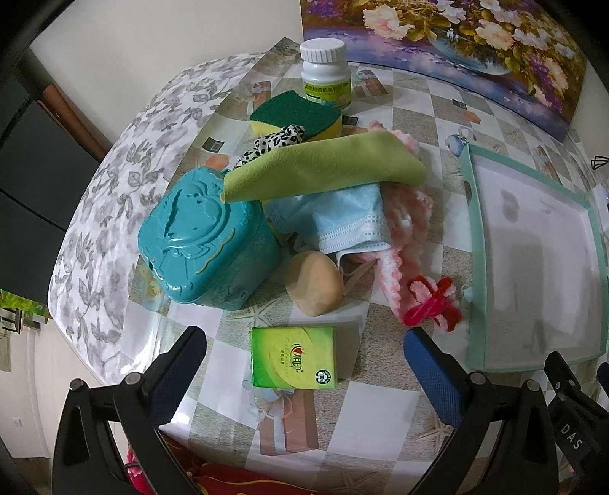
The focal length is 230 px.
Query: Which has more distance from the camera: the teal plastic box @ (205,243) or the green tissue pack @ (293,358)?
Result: green tissue pack
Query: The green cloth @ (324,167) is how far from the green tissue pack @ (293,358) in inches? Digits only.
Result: 5.3
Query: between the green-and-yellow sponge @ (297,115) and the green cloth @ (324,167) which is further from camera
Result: green-and-yellow sponge
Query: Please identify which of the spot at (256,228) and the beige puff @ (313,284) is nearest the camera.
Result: spot at (256,228)
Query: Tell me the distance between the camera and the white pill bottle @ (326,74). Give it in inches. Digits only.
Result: 7.9
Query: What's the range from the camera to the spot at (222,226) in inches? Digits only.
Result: 5.2
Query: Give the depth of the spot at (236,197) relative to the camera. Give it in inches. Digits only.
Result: 4.8
